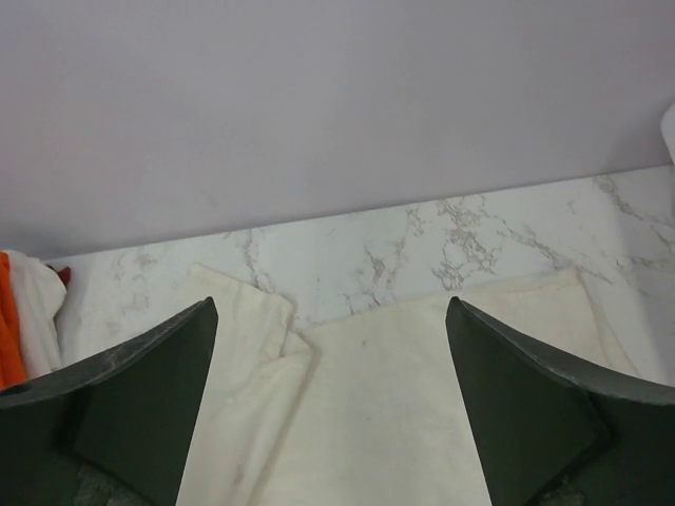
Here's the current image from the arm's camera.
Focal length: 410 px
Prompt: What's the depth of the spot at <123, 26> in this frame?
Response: 32.9 cm

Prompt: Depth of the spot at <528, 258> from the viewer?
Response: 42.3 cm

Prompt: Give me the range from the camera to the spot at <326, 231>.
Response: 51.8 cm

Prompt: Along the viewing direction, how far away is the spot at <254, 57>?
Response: 34.8 cm

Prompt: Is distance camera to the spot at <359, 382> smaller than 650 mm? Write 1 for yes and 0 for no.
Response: 1

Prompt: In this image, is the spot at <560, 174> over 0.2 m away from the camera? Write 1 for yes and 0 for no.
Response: 1

